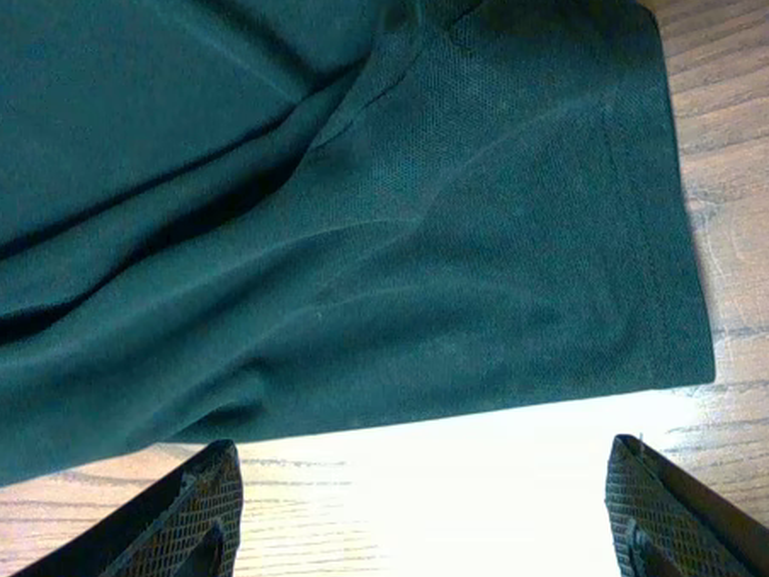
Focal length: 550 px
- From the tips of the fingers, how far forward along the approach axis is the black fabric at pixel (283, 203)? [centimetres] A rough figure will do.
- About 13 cm.
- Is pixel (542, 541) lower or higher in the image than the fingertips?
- Lower.
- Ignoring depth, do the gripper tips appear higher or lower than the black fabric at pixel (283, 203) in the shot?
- Lower.
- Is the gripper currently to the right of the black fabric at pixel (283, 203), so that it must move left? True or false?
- True.
